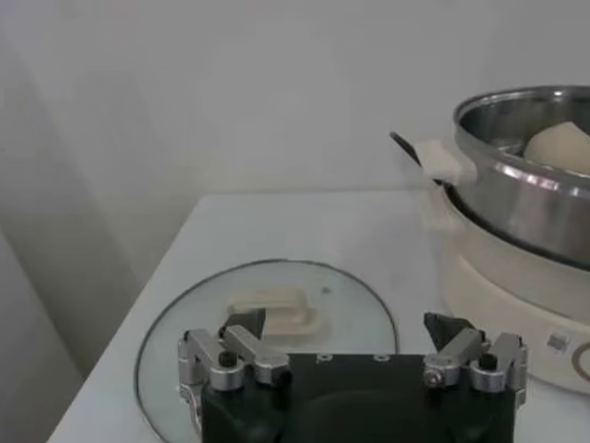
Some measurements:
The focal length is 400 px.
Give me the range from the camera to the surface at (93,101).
69.2 cm

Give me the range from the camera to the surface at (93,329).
98.1 cm

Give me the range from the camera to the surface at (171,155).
73.1 cm

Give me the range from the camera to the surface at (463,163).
36.3 cm

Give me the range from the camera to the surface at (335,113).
66.9 cm

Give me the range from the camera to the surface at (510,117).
46.5 cm

